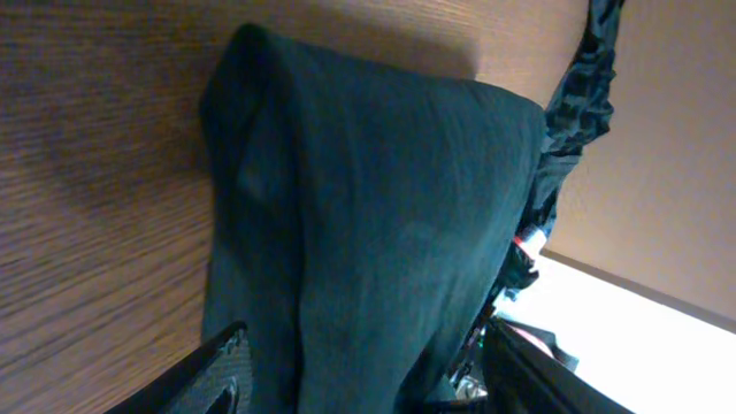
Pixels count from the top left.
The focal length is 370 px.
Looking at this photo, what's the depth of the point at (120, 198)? 3.9 inches
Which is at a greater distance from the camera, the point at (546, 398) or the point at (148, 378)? The point at (148, 378)
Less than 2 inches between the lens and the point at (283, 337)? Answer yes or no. No
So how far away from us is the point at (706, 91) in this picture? 24.9 inches
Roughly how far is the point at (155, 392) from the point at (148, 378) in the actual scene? 3.3 inches
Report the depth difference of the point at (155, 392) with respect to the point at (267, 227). -2.6 inches
